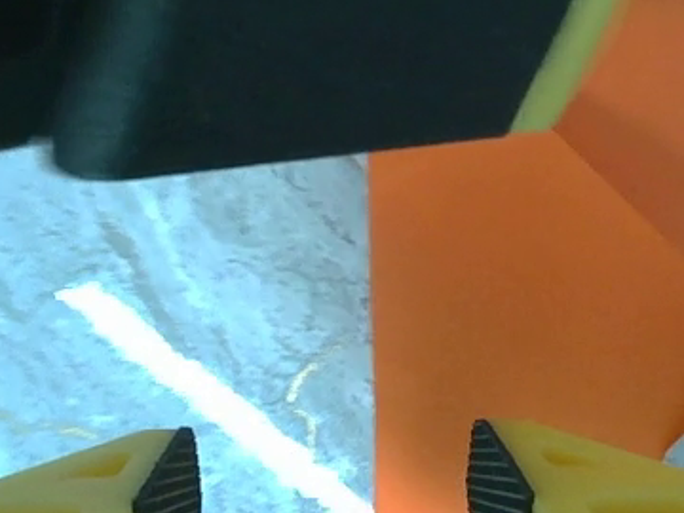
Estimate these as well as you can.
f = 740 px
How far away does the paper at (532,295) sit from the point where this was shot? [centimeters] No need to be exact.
Approx. 15 cm
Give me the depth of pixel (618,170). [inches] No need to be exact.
Approx. 6 in
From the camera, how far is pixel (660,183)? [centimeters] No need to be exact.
Approx. 14 cm
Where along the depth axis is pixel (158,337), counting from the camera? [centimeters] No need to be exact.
Approx. 17 cm
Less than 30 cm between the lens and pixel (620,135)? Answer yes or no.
Yes
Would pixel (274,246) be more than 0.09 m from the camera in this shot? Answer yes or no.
Yes
